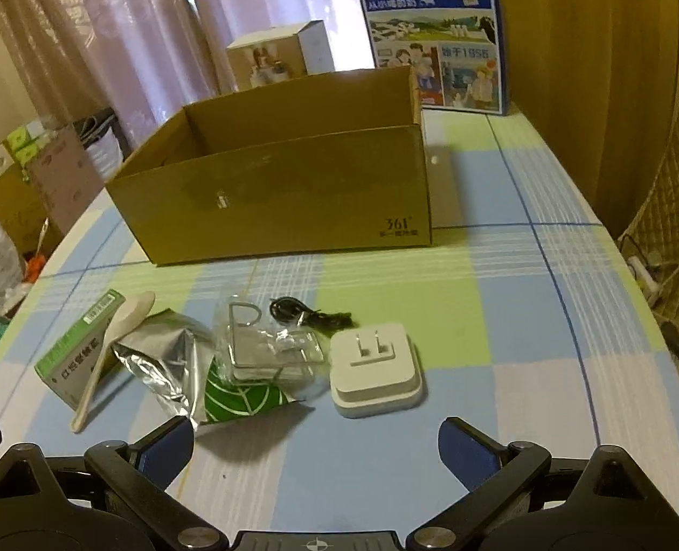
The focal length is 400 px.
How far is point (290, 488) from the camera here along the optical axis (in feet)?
0.774

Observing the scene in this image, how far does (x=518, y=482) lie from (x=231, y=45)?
69.1cm

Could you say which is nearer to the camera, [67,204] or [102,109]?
[67,204]

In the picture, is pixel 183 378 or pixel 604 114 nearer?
pixel 183 378

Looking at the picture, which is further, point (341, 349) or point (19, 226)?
point (19, 226)

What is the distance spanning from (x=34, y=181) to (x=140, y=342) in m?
1.115

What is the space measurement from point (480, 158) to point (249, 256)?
0.322 m

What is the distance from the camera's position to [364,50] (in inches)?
53.96

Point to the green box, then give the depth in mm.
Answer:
(75, 362), 305 mm

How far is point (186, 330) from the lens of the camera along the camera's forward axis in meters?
0.290

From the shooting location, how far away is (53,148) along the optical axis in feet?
3.618

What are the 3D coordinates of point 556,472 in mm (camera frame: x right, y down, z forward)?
(51, 43, 74)

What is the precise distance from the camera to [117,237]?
0.542 meters

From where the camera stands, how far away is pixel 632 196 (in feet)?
2.648

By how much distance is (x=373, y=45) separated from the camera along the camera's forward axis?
603 mm

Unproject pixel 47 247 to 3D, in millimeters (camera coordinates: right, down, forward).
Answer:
(-964, -125, 1085)

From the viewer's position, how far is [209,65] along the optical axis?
1404mm

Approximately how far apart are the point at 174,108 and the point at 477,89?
4.514 ft
